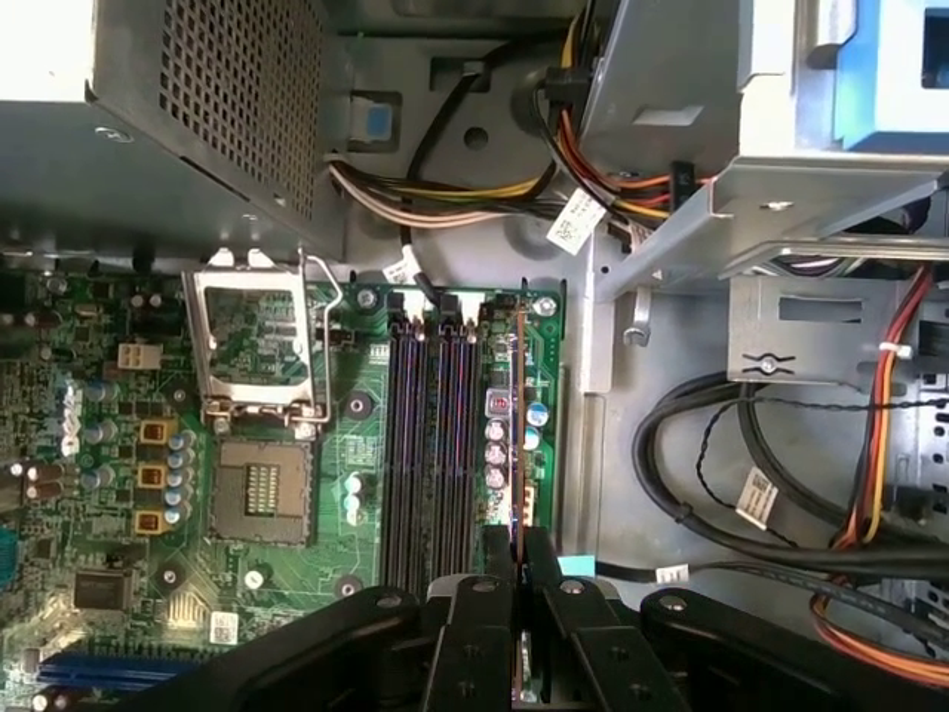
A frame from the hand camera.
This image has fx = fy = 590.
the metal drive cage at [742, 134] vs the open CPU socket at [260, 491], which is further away The open CPU socket
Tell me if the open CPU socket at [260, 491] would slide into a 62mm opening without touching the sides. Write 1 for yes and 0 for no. 1
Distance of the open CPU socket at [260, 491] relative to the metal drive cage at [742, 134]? 215mm
